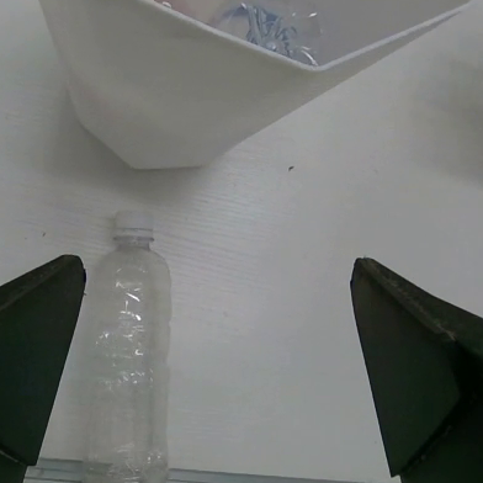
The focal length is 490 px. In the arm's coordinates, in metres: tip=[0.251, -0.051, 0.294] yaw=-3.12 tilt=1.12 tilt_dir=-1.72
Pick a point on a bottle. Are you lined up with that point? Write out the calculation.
Bottle: pixel (125, 463)
Where the gripper would land if lowered straight down: (117, 296)
Offset right in the picture ≈ 0.013 m
Offset up in the picture ≈ -0.135 m
Picture right, in the arm's axes = (cos(yaw), sin(yaw)) = (cos(-3.12), sin(-3.12)) = (-1.000, -0.022)
Picture up, in the arm's axes = (-sin(yaw), cos(yaw)) = (0.022, -1.000)
Move = offset right × picture right + offset up × picture up = 0.013 × (-1.000, -0.022) + (-0.135) × (0.022, -1.000) = (-0.016, 0.135) m
Target = tip + move = (0.251, -0.051) + (-0.016, 0.135) = (0.235, 0.084) m
Length of the move = √((-0.016)² + 0.135²) = 0.136 m
Lined up (within 0.02 m)? 0.136 ≥ 0.02, so no
